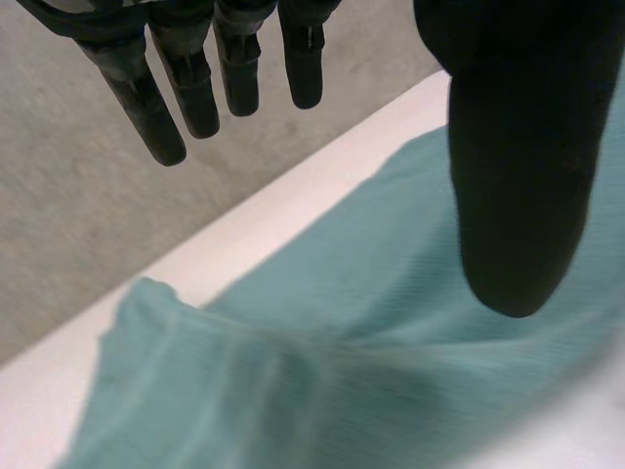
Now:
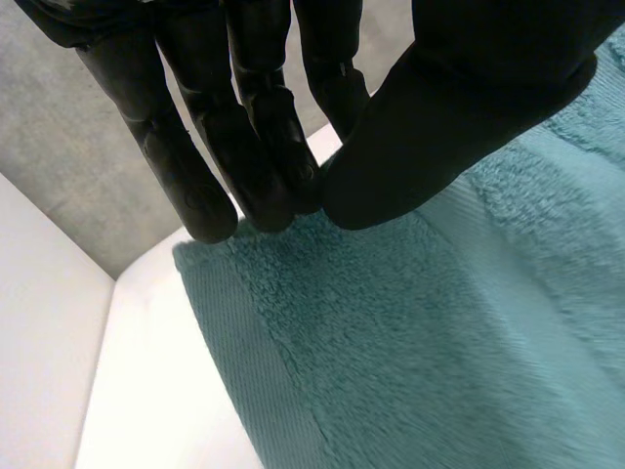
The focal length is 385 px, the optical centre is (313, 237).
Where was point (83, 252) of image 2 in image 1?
out of view
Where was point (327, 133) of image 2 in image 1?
[172, 259]
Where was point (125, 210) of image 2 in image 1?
out of view
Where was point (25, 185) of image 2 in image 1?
out of view
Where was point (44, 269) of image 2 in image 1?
out of view
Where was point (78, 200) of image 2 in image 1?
out of view
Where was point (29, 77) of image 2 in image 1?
out of view
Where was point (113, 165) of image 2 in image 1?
out of view
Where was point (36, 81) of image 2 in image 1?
out of view
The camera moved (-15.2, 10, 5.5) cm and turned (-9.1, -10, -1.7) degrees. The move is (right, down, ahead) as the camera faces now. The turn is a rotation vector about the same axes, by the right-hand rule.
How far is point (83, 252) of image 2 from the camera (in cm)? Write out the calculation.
Same point in image 1: out of view, so can't triangulate
Depth by eye ≈ 58.9 cm
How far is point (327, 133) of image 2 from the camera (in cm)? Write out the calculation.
Same point in image 1: (172, 259)
Lens distortion: small
Without the rotation = (172, 259) rotated by (9.1, 10, 1.7) degrees = (244, 195)
Shift in x = 244 - 327 = -83 px
Pixels from centre = 244 - 313 = -69 px
Depth = (focal length × move right - pixels from centre × move ahead) / shift = (385 × (-15.2) - (-69) × 5.5) / (-83) = (-5852 - (-379.5)) / (-83) = -5472.5 / (-83) = 65.9 cm
